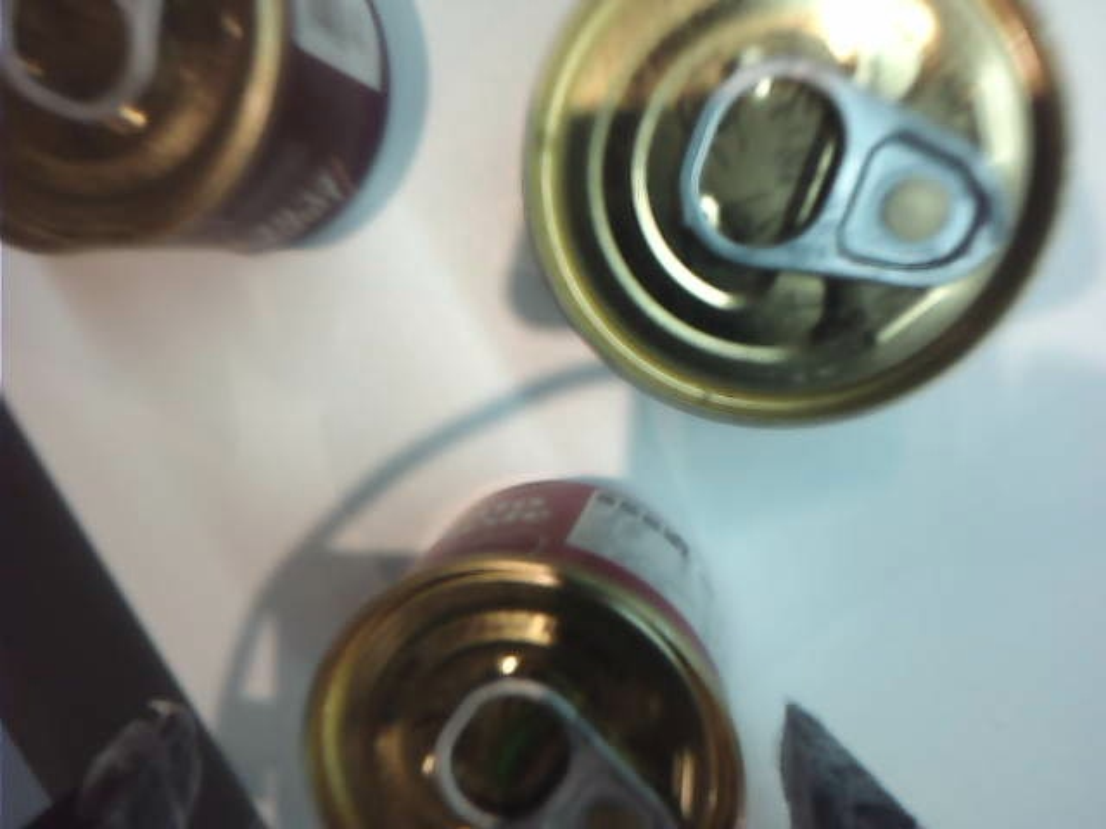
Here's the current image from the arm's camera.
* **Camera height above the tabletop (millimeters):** 123
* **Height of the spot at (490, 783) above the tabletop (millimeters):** 36
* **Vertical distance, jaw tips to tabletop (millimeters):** 38
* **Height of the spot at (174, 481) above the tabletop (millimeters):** 0
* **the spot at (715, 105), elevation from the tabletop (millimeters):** 35
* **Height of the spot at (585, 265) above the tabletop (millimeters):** 36
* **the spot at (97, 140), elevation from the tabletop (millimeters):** 38
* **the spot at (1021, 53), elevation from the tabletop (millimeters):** 34
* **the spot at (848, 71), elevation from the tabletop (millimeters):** 35
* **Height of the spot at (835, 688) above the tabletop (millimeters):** 0
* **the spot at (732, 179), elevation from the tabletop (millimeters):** 35
